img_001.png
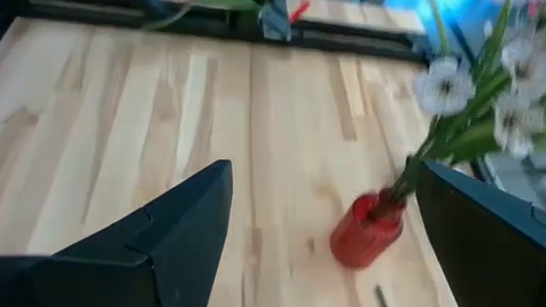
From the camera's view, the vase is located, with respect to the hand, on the right.
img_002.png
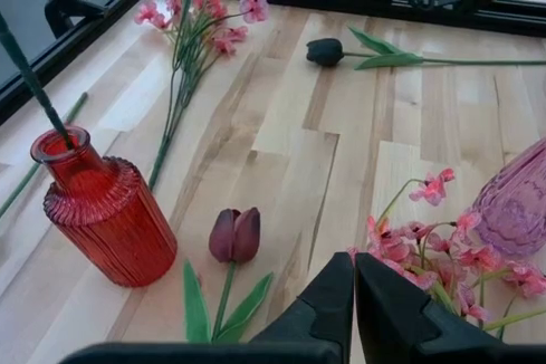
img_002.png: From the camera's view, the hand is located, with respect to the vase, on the right.
